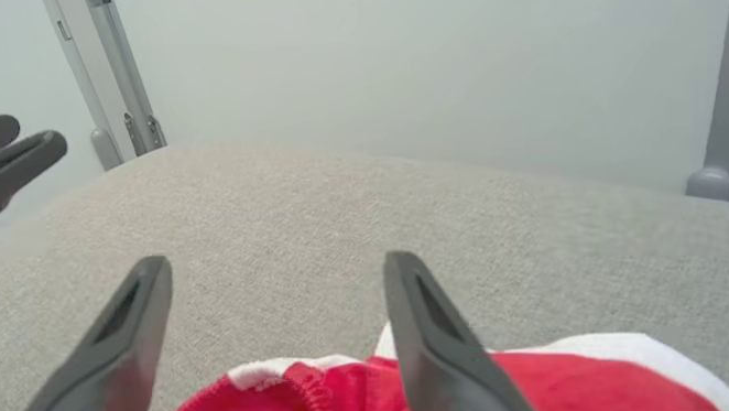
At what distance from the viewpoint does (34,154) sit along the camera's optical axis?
0.168 m

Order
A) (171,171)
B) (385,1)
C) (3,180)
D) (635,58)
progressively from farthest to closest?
(385,1), (635,58), (171,171), (3,180)

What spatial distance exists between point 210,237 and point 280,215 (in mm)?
51

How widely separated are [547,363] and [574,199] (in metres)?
0.194

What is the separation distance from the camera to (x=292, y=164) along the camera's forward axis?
47.0 cm

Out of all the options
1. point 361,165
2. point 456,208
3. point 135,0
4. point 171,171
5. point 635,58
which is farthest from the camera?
point 135,0

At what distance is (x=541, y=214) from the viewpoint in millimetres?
341

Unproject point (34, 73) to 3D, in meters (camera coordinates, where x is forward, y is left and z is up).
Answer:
(0.946, 0.624, 0.256)

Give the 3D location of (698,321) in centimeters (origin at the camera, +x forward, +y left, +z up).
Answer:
(24.9, -13.5, -4.8)

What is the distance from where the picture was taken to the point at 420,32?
28.11 inches

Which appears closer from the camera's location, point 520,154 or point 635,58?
point 635,58

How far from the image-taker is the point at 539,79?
66.5 centimetres

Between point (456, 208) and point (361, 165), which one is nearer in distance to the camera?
point (456, 208)

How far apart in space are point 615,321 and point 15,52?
104.8cm

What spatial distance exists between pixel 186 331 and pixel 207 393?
0.375 feet

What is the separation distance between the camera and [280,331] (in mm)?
271

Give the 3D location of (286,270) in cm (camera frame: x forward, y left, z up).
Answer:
(31.6, 4.5, -3.8)

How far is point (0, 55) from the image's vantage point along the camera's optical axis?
0.887 metres

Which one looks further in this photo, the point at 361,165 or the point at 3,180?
the point at 361,165

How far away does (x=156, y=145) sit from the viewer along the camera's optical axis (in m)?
1.167

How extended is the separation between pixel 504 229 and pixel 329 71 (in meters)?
0.550

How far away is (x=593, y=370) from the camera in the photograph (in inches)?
6.96

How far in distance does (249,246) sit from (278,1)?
1.869 feet
